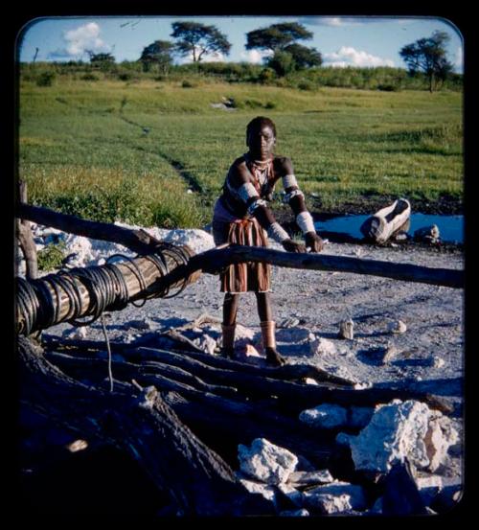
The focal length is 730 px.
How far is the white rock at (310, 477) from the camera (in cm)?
278.5
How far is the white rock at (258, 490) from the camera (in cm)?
268.4
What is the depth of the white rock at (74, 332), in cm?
460.7
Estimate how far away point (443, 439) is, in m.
2.828
